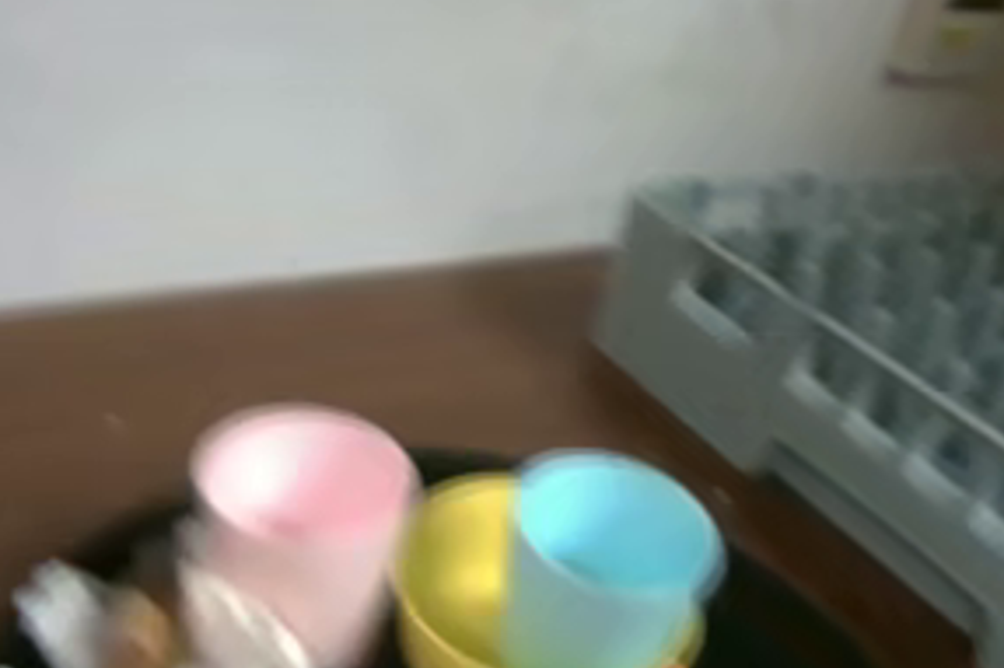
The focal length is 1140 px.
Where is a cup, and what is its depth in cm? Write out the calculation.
Position in the image: (617, 547)
Opposite edges: (511, 559), (716, 581)
Size in pixels = sqrt((716 - 511)^2 + (581 - 559)^2) = 206 px
Actual size: about 7.5 cm
Distance = focal length * actual size / size in pixels = 1140 * 7.5 / 206 = 41.5 cm
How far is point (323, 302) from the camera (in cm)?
74.4
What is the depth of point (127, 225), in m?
0.647
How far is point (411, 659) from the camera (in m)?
0.460
